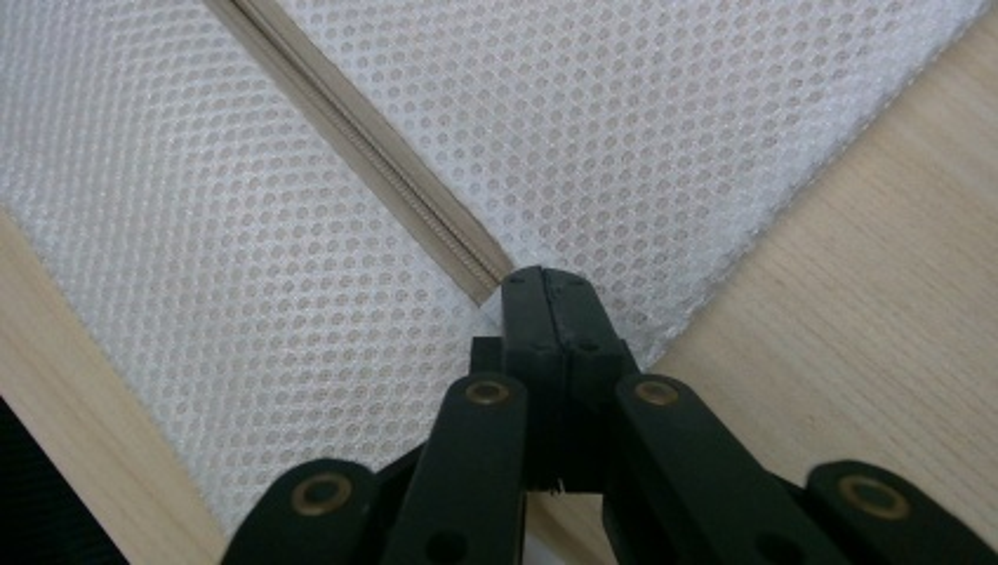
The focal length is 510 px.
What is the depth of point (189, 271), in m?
0.123
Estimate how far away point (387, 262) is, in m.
0.117
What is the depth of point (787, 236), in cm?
10.8
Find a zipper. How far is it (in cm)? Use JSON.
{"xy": [389, 177], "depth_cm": 11.9}
